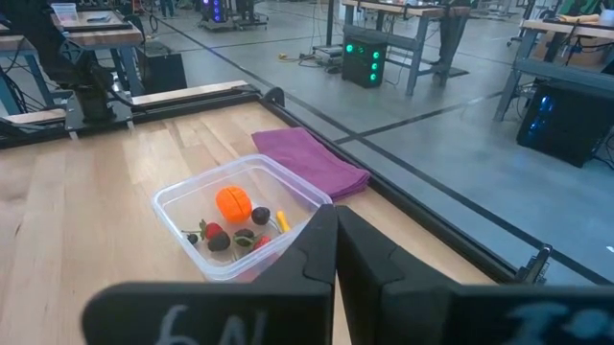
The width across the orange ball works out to 41 millimetres.
